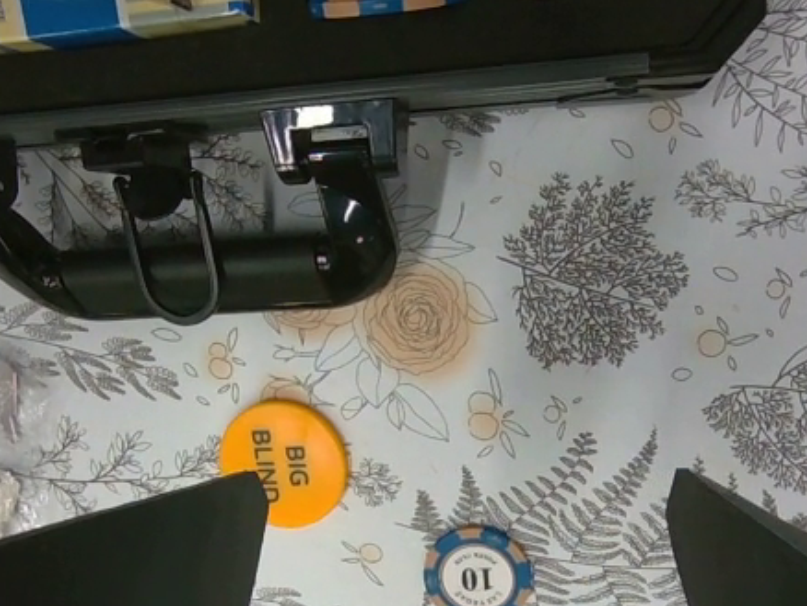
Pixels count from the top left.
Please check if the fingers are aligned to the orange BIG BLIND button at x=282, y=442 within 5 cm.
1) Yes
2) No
2)
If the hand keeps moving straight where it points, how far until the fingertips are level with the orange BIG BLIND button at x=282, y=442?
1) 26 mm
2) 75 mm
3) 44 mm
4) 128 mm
2)
